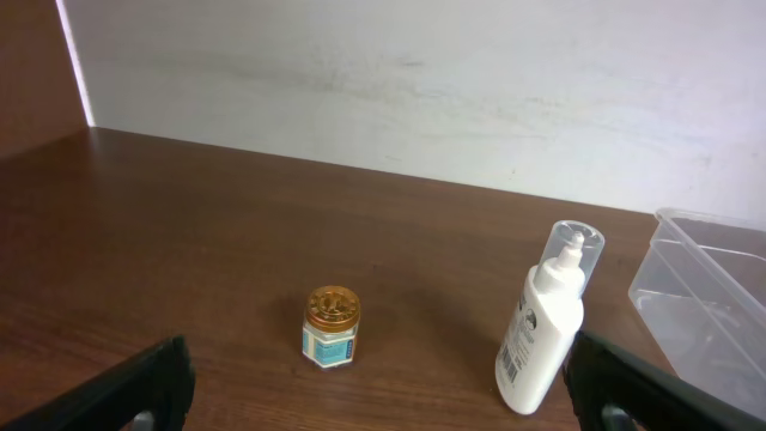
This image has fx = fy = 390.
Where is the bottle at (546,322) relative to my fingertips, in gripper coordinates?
3.8 in to the right, 3.4 in down, 4.3 in forward
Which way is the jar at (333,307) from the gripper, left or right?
left
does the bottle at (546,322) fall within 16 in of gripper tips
yep
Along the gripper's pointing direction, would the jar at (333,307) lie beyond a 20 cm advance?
nope
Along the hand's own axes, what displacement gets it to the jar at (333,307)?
1.4 in to the left, 4.3 in down, 5.9 in forward
